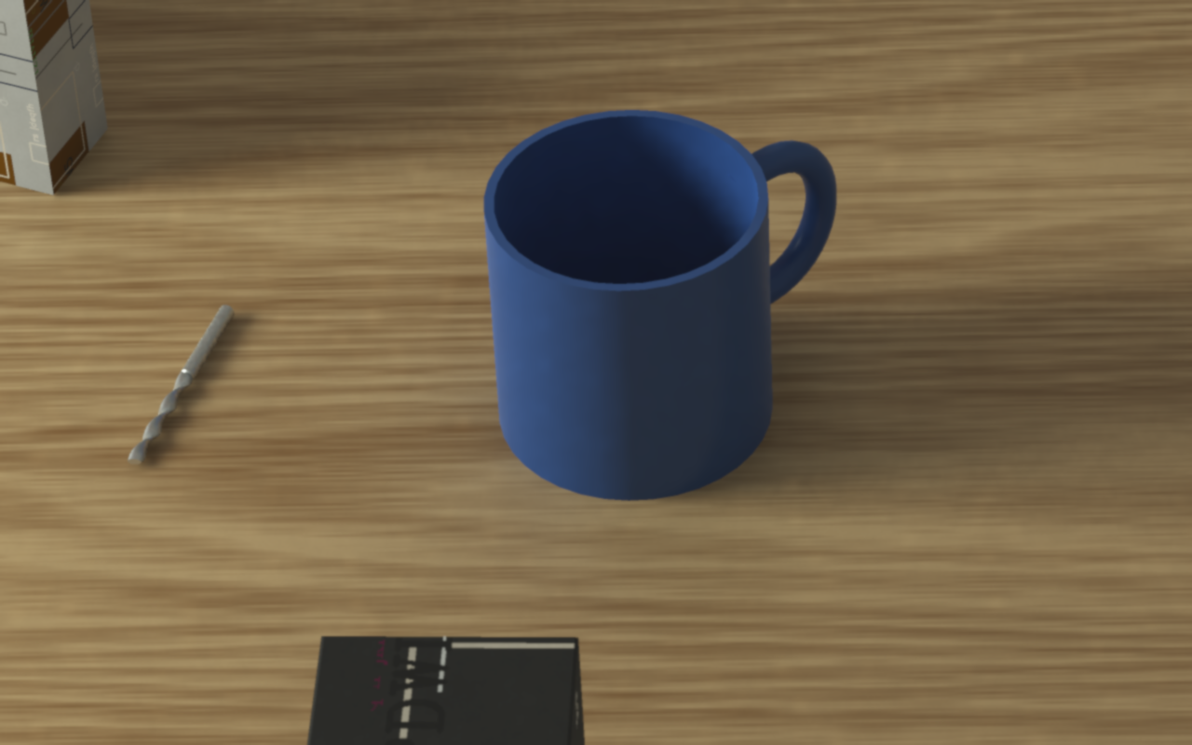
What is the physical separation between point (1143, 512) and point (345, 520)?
239mm

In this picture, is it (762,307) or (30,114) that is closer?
(762,307)

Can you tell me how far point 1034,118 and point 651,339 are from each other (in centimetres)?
22.7

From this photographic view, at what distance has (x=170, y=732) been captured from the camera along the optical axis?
1271 mm

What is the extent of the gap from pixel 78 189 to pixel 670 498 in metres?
0.25

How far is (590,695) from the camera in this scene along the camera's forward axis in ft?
4.18

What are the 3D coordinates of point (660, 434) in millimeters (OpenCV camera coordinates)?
(19, 18, 1319)

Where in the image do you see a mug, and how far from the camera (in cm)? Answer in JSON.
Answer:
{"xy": [651, 347], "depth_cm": 129.6}

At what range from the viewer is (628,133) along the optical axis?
1.35 metres

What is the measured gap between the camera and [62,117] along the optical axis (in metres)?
1.45

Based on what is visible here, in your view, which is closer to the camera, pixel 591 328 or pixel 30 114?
pixel 591 328

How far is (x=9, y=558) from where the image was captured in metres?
1.33

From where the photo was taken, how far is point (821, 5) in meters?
1.52

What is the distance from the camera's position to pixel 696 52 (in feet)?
4.92

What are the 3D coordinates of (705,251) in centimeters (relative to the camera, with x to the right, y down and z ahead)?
(3.4, -3.7, 136.7)

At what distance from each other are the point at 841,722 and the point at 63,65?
1.180ft

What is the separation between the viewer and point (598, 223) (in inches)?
53.85
